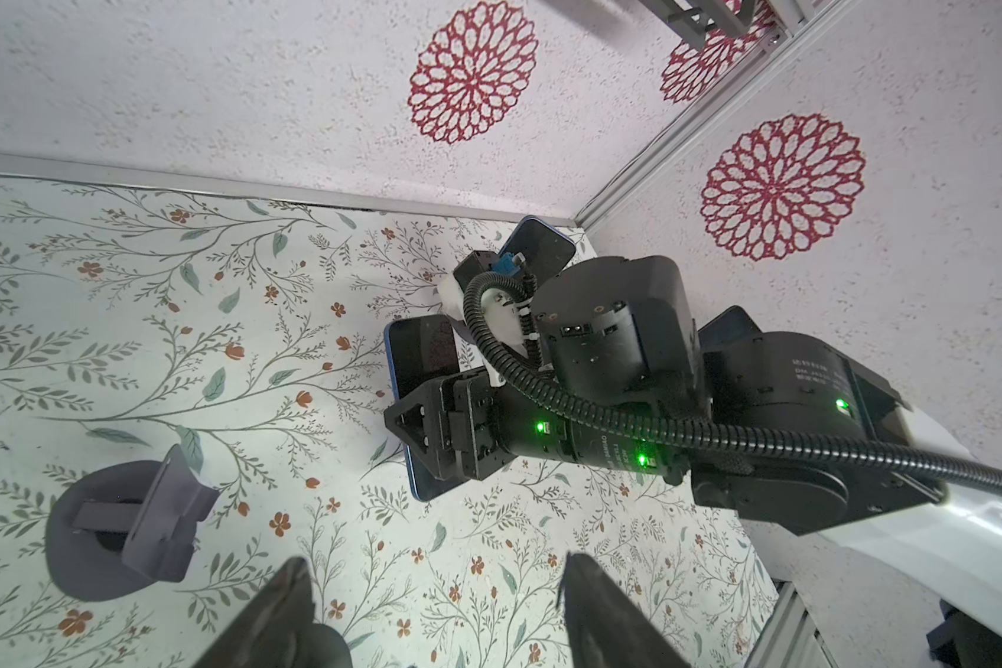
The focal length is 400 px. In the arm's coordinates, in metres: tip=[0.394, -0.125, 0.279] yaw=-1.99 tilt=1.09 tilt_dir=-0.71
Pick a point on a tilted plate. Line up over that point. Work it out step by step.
Tilted plate: pixel (136, 527)
Where the gripper would land: (262, 602)
Error right in the picture ≈ -0.082 m
Error up in the picture ≈ 0.028 m
Picture right, in the arm's axes = (cos(yaw), sin(yaw)) = (cos(-1.99), sin(-1.99)) = (-0.407, -0.913)
Picture up, in the arm's axes = (-sin(yaw), cos(yaw)) = (0.913, -0.407)
Move = error right × picture right + error up × picture up = -0.082 × (-0.407, -0.913) + 0.028 × (0.913, -0.407) = (0.059, 0.063) m
New position = tip + move = (0.394, -0.125) + (0.059, 0.063) = (0.453, -0.062) m
Length of the move = √(0.059² + 0.063²) = 0.086 m
Already lined up (within 0.02 m)? 0.086 ≥ 0.02, so no
